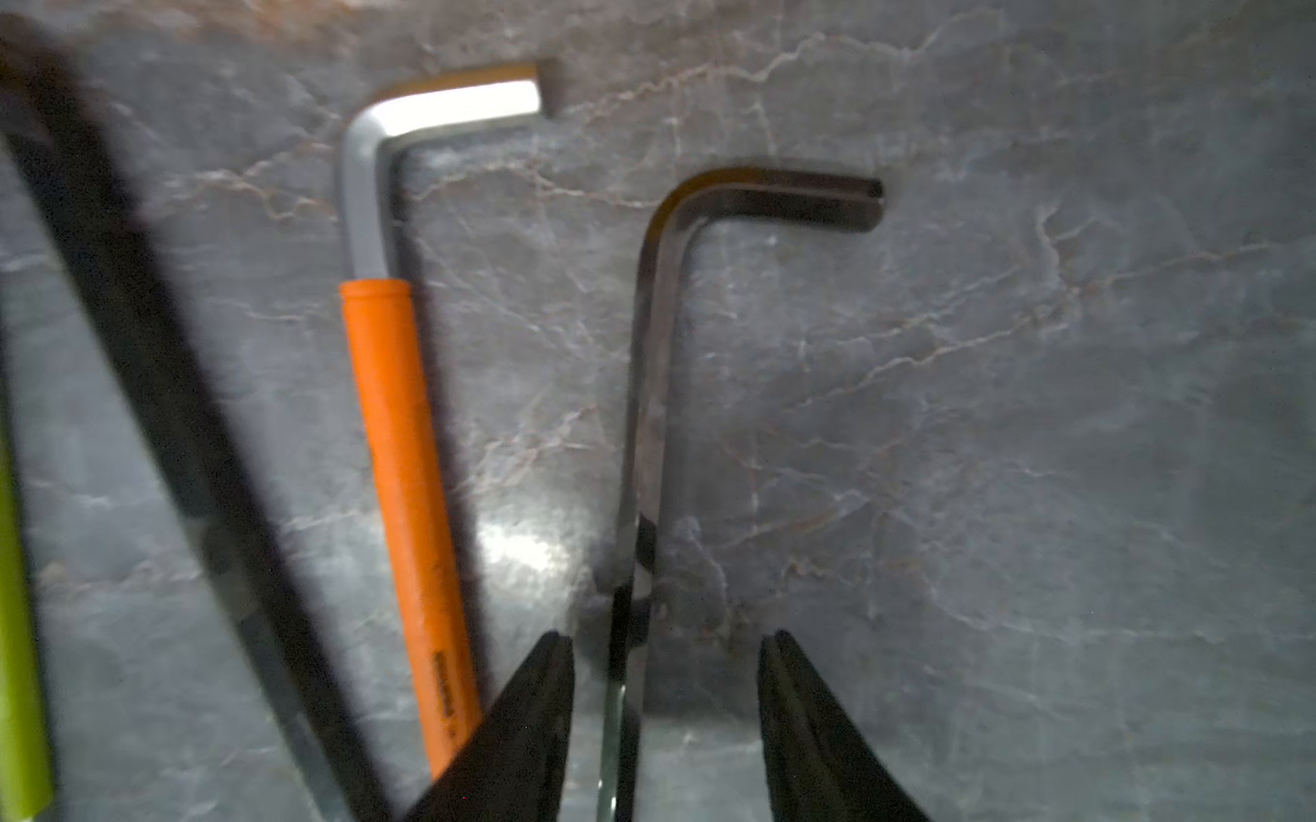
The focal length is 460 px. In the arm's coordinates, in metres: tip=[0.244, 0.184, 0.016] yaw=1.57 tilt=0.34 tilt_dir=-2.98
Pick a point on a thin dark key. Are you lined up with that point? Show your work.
Thin dark key: at (644, 399)
Spot straight below the gripper: (663, 645)
Error right in the picture ≈ -0.004 m
Error up in the picture ≈ 0.050 m
Picture right, in the arm's axes = (cos(yaw), sin(yaw)) = (cos(1.57), sin(1.57)) = (0.001, 1.000)
Picture up, in the arm's axes = (-sin(yaw), cos(yaw)) = (-1.000, 0.001)
Move = error right * picture right + error up * picture up = -0.004 * (0.001, 1.000) + 0.050 * (-1.000, 0.001) = (-0.050, -0.004) m
Goal = tip + move = (0.244, 0.184) + (-0.050, -0.004) = (0.194, 0.180) m
Length of the move = sqrt((-0.050)^2 + (-0.004)^2) = 0.050 m
Lined up (within 0.02 m)? 0.050 >= 0.02, so no
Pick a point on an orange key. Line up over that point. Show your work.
Orange key: at (399, 456)
Spot straight below the gripper: (663, 645)
Error right in the picture ≈ -0.051 m
Error up in the picture ≈ 0.041 m
Picture right, in the arm's axes = (cos(yaw), sin(yaw)) = (cos(1.57), sin(1.57)) = (0.001, 1.000)
Picture up, in the arm's axes = (-sin(yaw), cos(yaw)) = (-1.000, 0.001)
Move = error right * picture right + error up * picture up = -0.051 * (0.001, 1.000) + 0.041 * (-1.000, 0.001) = (-0.041, -0.051) m
Goal = tip + move = (0.244, 0.184) + (-0.041, -0.051) = (0.203, 0.133) m
Length of the move = sqrt((-0.041)^2 + (-0.051)^2) = 0.065 m
Lined up already (within 0.02 m)? 0.065 >= 0.02, so no
